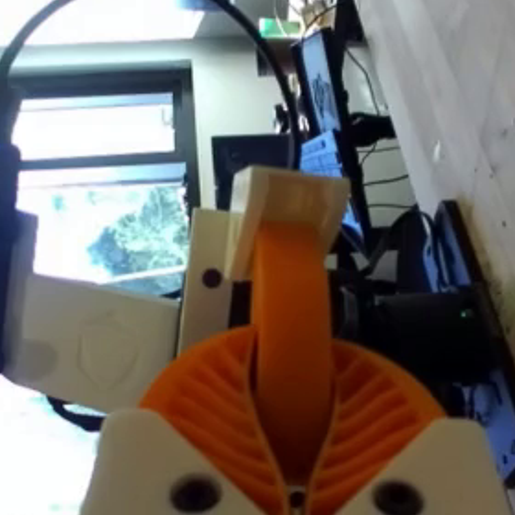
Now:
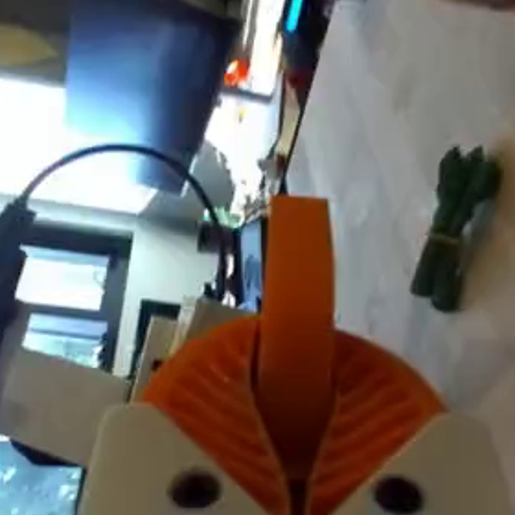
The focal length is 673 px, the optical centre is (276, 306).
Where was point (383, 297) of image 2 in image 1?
[507, 126]
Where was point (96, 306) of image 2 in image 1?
[170, 147]
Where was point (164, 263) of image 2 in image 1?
[230, 91]
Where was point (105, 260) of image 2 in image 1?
[168, 96]
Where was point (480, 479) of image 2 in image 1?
on the gripper
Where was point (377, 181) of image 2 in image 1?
out of view
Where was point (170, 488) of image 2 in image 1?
on the gripper
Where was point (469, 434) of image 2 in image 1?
on the gripper
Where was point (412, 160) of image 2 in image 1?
out of view
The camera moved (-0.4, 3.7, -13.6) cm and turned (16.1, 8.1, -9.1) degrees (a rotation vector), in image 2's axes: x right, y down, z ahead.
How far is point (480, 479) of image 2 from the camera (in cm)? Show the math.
Match in image 1: it moves with the camera, so can't triangulate
Depth: about 12.1 cm
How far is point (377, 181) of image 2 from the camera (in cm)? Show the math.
Match in image 1: out of view, so can't triangulate
Depth: about 62.3 cm
